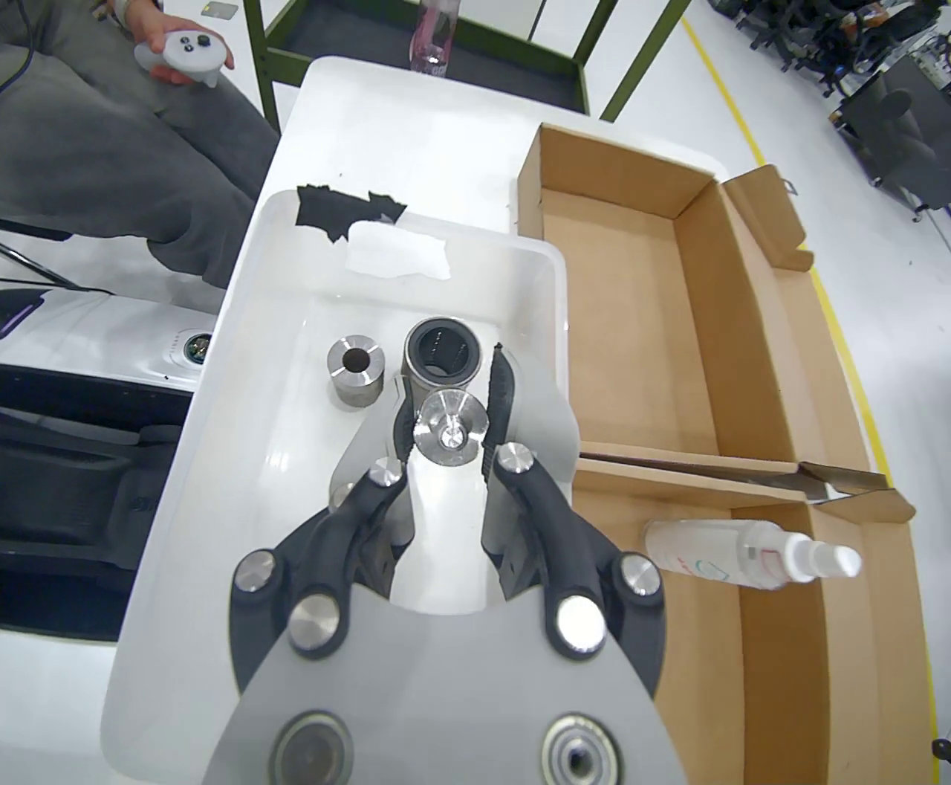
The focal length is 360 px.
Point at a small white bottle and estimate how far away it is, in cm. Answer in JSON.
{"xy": [758, 554], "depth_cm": 19.2}
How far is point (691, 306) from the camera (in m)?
0.385
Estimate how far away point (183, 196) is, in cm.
47.6
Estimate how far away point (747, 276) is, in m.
0.329
